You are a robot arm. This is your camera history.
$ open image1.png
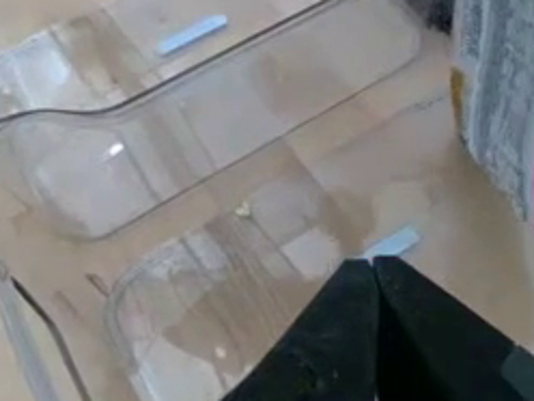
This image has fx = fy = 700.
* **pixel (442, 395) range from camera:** 67 millimetres
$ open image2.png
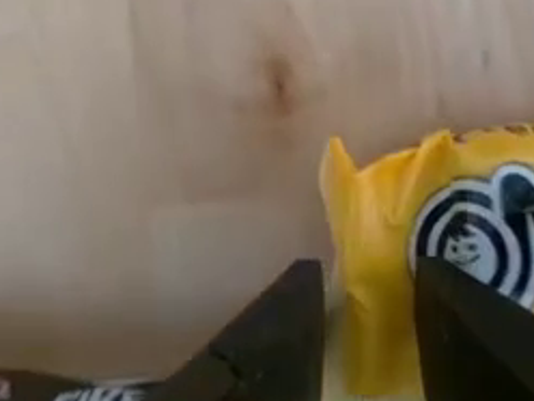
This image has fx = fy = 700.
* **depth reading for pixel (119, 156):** 126 millimetres
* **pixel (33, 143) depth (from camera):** 127 millimetres
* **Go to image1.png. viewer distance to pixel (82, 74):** 388 millimetres
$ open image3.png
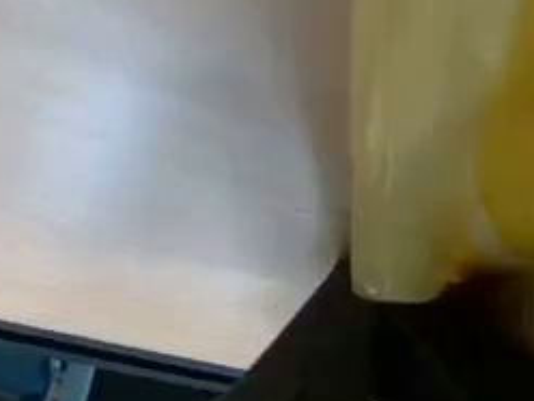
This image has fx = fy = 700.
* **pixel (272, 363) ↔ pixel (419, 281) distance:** 23 millimetres
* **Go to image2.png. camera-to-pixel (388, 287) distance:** 106 millimetres
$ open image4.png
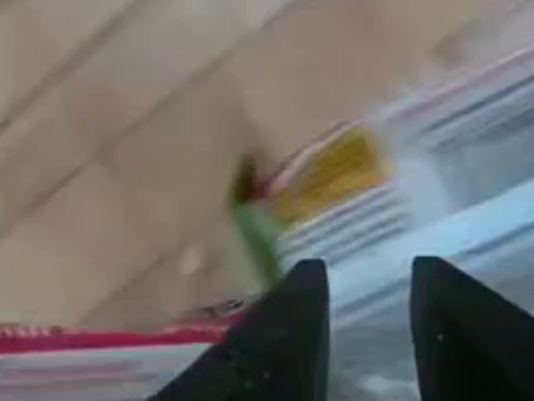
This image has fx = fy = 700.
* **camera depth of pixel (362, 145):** 163 millimetres
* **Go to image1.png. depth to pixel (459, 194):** 322 millimetres
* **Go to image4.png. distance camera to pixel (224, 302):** 191 millimetres
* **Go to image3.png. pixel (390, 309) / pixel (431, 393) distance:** 16 millimetres
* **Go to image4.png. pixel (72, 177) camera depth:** 214 millimetres
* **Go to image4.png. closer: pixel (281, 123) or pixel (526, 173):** Pixel (526, 173)
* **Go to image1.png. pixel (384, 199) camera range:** 326 millimetres
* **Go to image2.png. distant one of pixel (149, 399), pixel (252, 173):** Pixel (252, 173)
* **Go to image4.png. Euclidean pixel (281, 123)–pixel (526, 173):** 69 millimetres
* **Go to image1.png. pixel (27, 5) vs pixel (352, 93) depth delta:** 63 millimetres
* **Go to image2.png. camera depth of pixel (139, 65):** 122 millimetres
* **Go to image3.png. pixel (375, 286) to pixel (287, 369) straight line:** 22 millimetres
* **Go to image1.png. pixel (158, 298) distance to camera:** 313 millimetres
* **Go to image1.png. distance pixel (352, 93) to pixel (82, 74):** 150 millimetres
